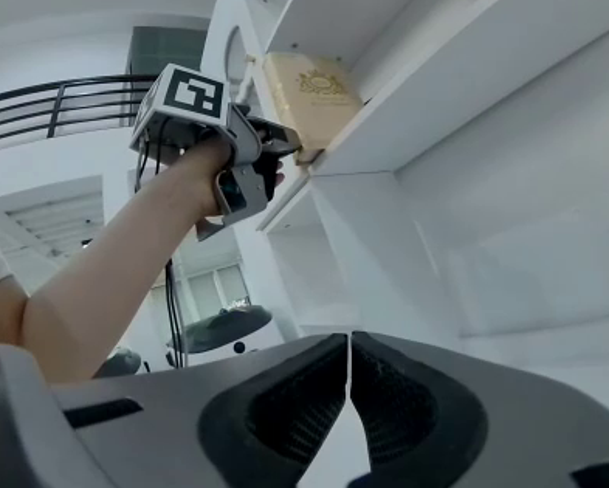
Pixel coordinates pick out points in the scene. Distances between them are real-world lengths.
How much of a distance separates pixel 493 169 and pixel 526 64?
183 mm

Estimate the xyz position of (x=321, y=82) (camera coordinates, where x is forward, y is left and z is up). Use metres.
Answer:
(0.395, -0.022, 0.311)

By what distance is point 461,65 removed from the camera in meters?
0.173

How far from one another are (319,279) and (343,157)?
37.1cm

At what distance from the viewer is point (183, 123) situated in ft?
0.645

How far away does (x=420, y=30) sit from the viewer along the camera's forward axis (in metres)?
0.327

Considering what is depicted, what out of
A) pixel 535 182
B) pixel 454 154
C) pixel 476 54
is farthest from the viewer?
pixel 454 154

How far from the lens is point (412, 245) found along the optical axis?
0.439 m

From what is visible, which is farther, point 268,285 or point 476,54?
point 268,285

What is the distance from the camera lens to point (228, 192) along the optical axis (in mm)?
221

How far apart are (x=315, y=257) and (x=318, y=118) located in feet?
1.242

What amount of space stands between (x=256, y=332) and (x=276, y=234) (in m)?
0.640

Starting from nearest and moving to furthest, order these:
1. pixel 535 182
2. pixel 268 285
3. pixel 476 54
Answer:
pixel 476 54 < pixel 535 182 < pixel 268 285

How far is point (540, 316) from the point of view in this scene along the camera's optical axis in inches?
11.17

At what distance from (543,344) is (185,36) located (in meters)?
4.800

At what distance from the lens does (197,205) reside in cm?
21.9

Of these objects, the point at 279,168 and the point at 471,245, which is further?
the point at 471,245

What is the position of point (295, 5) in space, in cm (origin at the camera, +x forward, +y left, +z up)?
(31.8, 4.2, 44.2)

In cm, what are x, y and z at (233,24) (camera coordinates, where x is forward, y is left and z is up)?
(52.2, 24.4, 62.7)

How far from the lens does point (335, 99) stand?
39.1 cm

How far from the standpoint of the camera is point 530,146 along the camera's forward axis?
0.800 feet

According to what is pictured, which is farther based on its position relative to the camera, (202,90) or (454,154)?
(454,154)

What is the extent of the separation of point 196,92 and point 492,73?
0.342 metres
